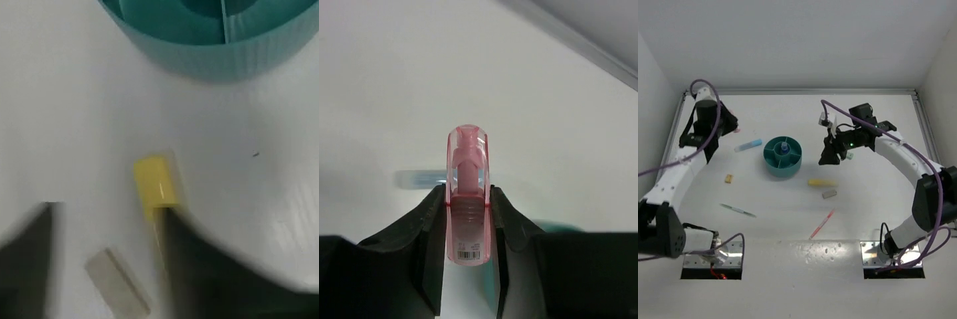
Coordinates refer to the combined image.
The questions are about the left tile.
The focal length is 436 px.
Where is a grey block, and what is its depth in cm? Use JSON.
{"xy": [118, 288], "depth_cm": 30.2}
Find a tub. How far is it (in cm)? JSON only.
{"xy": [239, 58], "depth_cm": 22.4}
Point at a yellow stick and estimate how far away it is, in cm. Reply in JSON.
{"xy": [154, 184], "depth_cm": 29.4}
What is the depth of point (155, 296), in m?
0.300
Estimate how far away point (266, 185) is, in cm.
28.5
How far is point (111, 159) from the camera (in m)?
0.319
